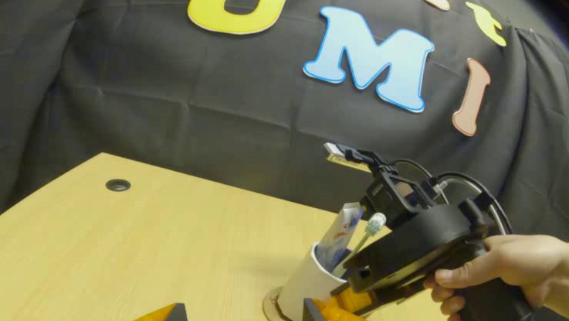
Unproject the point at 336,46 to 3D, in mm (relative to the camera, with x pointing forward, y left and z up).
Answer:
(716, -182, 421)

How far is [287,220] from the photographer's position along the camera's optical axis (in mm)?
605

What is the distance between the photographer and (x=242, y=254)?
420mm

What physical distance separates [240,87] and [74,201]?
58.2cm

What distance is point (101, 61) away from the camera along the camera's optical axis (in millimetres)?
643

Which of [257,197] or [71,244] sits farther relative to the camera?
[257,197]

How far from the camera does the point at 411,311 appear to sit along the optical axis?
1.241 feet

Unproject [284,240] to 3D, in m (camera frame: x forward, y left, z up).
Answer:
(0.512, -0.003, -0.195)

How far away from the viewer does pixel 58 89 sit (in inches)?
24.86

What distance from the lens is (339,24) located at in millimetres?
694

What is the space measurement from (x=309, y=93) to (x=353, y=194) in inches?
16.15

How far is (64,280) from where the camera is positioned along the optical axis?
20.2 centimetres

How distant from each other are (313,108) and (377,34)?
39.9cm

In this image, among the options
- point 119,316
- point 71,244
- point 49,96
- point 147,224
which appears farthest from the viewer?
point 49,96

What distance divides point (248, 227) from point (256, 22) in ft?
2.32

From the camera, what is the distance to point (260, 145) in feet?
2.56

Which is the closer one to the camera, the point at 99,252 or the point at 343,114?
the point at 99,252

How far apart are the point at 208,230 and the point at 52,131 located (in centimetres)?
86.3

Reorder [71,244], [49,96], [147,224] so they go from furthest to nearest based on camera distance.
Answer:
1. [49,96]
2. [147,224]
3. [71,244]

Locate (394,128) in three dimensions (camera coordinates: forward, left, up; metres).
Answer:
(0.783, -0.378, 0.132)

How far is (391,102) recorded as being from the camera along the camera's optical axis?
75.7 cm

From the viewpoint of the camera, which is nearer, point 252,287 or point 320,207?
point 252,287

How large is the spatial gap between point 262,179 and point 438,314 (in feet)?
2.27
